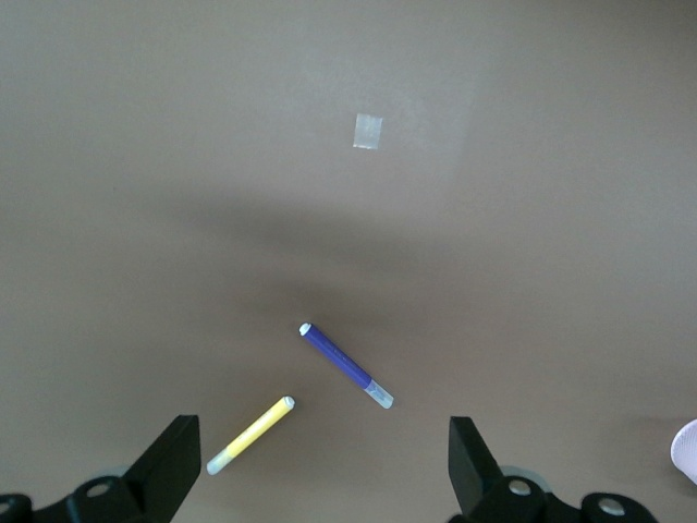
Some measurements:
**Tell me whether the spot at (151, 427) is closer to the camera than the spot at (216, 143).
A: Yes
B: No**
B

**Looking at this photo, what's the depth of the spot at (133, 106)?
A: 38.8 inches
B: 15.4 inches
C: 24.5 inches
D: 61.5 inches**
B

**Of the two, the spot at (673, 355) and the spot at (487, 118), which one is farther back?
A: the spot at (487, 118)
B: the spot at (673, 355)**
B

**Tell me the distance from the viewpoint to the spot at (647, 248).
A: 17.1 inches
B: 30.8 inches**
A

